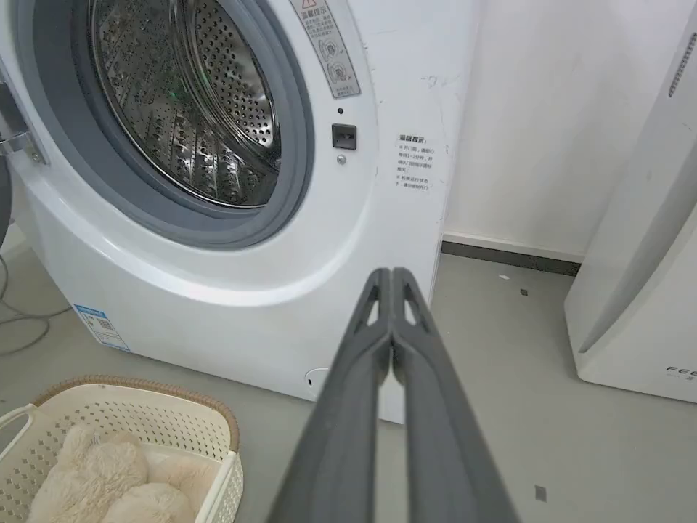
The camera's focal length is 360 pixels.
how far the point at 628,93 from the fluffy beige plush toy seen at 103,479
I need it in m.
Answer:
Around 1.022 metres.
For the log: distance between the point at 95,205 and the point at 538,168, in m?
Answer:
Around 0.801 metres.
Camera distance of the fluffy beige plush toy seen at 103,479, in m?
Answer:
Around 0.452 metres.
